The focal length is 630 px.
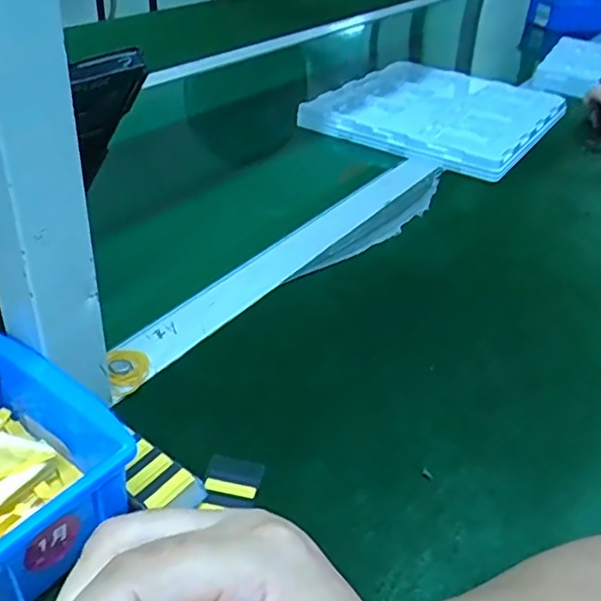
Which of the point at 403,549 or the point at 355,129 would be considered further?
the point at 355,129

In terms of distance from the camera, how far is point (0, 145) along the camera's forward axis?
0.28 meters

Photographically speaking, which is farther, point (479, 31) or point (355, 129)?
point (479, 31)

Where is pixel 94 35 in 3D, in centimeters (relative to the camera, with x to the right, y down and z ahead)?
(-70.2, -90.0, 213.9)

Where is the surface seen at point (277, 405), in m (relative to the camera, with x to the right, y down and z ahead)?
(-0.017, 0.076, 0.457)

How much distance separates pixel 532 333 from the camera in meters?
0.52

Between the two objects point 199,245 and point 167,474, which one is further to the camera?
point 199,245

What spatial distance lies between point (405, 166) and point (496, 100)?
25.2 cm

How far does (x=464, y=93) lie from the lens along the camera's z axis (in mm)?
924

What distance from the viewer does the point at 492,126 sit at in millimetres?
821

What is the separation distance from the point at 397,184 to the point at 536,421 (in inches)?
14.10

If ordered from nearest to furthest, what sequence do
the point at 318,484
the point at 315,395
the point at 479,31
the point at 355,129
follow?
the point at 318,484
the point at 315,395
the point at 355,129
the point at 479,31

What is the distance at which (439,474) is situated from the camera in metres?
0.39

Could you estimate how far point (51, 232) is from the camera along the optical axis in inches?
12.58

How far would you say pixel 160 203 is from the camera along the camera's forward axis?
6.328 ft

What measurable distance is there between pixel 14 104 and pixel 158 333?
0.23m

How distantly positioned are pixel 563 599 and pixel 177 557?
0.16 meters

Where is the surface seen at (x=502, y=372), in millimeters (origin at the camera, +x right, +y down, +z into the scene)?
(152, 54, 472)

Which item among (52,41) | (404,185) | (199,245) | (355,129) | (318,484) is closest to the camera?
(52,41)

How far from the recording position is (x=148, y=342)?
0.47 metres

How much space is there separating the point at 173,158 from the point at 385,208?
1.22m

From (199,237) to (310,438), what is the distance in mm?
1711

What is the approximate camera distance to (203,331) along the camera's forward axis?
0.48 meters
